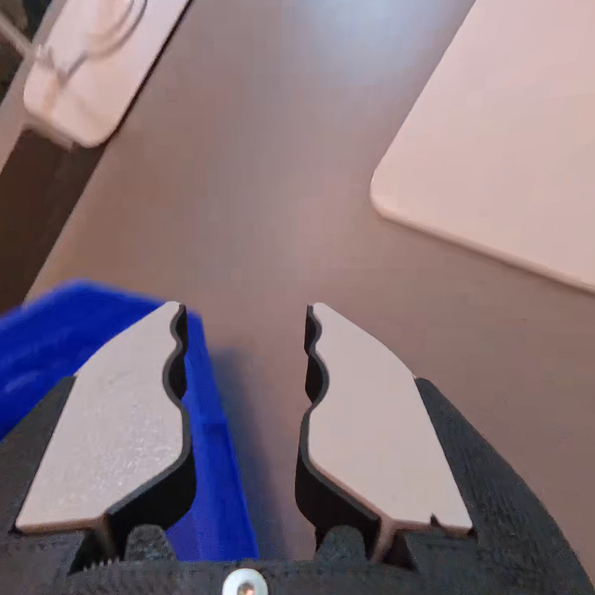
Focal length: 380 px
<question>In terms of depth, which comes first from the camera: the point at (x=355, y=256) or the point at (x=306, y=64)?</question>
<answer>point at (x=355, y=256)</answer>
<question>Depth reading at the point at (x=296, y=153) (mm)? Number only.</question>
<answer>256</answer>
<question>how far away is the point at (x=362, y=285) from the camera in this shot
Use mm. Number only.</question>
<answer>220</answer>
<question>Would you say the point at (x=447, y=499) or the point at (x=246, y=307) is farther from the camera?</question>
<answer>point at (x=246, y=307)</answer>
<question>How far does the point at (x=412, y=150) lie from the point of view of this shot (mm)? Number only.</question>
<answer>229</answer>
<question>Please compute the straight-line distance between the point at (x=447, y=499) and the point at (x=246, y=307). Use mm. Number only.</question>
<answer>186</answer>
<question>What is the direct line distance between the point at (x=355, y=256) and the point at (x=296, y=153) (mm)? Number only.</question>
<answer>82</answer>
